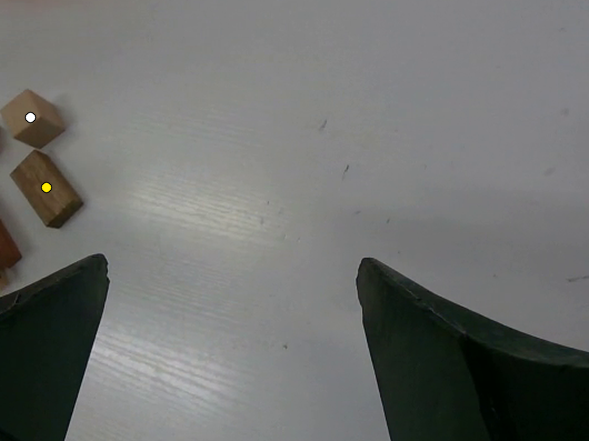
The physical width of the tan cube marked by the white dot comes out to 4.1 cm.
